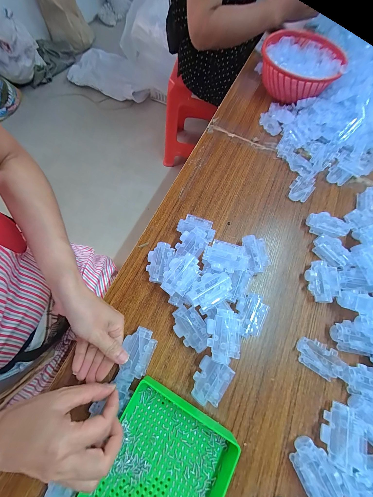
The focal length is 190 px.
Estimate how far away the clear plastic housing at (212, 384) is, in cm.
27.5
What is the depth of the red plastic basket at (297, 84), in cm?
49.7
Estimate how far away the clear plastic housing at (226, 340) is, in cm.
27.8
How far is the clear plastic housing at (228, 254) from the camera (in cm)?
30.3
